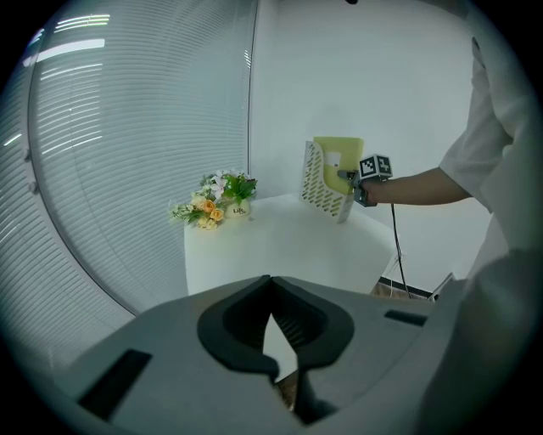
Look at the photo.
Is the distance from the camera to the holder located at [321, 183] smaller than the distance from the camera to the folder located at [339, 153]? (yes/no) no
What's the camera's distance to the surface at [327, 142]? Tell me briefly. Depth: 48.1 centimeters.
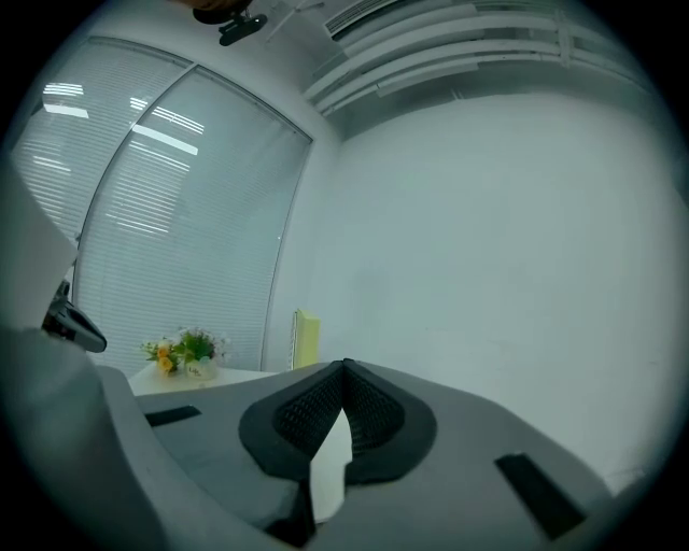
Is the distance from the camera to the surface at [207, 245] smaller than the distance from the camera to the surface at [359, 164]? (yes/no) yes
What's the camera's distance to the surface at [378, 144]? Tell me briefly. Depth: 109.6 centimeters.
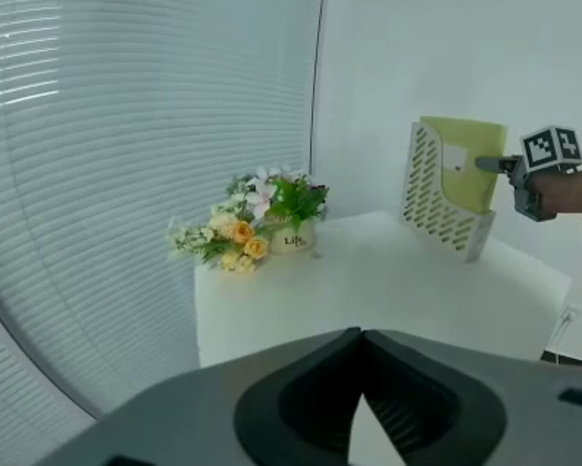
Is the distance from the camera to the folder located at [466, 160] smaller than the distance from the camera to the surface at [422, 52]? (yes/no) yes
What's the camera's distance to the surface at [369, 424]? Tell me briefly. Depth: 19.5 centimeters.
